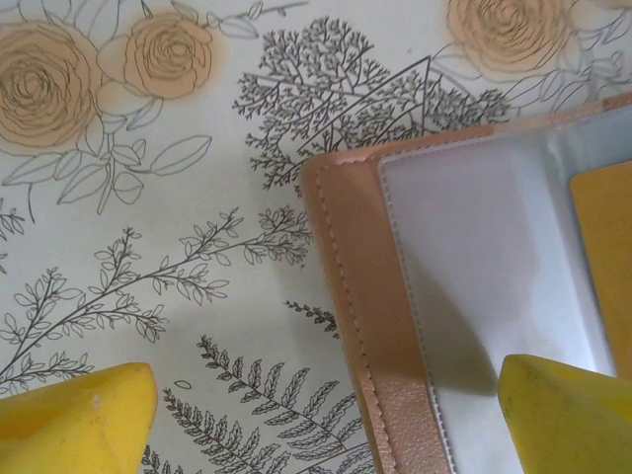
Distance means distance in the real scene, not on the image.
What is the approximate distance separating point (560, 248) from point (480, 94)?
0.175 feet

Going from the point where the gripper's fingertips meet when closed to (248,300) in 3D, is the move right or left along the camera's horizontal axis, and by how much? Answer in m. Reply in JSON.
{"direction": "left", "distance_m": 0.024}

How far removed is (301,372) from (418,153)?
0.075m

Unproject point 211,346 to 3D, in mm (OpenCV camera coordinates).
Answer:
(-33, 33, 118)

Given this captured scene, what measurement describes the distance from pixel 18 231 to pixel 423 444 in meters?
0.139

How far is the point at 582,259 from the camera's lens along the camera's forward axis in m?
0.118

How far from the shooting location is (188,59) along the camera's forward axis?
0.117m

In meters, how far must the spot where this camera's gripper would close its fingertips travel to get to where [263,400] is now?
0.035

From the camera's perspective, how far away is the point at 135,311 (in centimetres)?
11.7

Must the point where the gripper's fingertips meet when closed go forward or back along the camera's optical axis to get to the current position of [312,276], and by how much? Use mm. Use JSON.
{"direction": "forward", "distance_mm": 25}

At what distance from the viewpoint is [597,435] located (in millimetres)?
62

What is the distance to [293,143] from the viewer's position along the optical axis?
0.386 feet

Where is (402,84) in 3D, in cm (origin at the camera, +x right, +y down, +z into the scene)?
(2.6, -4.7, 11.8)

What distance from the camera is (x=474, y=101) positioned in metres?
0.119

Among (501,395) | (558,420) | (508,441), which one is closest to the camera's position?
(558,420)

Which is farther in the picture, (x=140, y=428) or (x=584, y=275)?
(x=584, y=275)

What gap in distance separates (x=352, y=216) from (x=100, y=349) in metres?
0.087

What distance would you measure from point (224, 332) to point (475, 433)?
82 millimetres

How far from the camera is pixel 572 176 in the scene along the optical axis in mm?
117

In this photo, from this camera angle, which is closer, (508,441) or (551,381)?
(551,381)

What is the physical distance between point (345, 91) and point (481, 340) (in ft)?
0.279

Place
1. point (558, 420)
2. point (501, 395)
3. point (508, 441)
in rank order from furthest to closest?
point (508, 441) → point (501, 395) → point (558, 420)

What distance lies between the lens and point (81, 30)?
11.6 cm

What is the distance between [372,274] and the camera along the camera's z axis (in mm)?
109

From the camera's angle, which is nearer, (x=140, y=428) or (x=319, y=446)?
(x=140, y=428)

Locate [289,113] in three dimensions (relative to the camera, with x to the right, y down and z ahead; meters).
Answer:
(-0.009, -0.038, 0.118)

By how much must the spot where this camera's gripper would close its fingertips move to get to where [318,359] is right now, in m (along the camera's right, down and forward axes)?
(-0.002, 0.003, 0.025)
